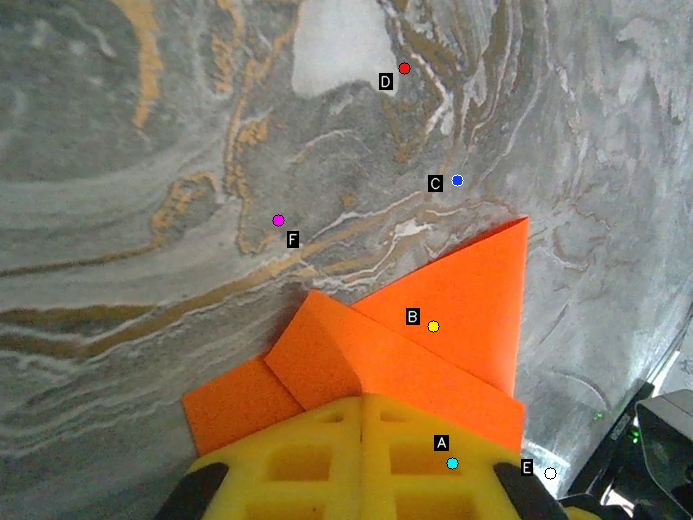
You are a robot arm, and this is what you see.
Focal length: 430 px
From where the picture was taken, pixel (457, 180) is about 92 mm away.
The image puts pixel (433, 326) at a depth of 98 mm.
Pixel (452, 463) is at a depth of 67 mm.
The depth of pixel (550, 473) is 263 mm.
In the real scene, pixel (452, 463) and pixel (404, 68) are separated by 65 mm, point to point.
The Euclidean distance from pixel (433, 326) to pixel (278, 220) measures 50 mm.
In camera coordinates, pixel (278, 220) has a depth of 63 mm.
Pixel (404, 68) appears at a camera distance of 71 mm.
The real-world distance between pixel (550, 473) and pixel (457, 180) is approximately 249 mm.
